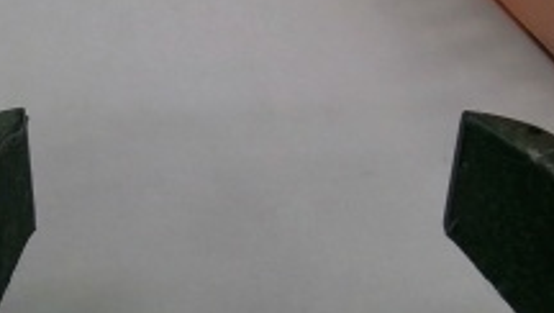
Between the surface at x=296, y=278 and the surface at x=327, y=147, which is at greater depth? surface at x=327, y=147
Between the surface at x=527, y=16 and the surface at x=314, y=188, which is at greater depth? surface at x=527, y=16
How far into the scene is the surface at x=114, y=134, counting from the camera? In inches, please. 7.8
Work out how far the surface at x=437, y=165 is from the camera's viewpoint. In inches, please. 8.5
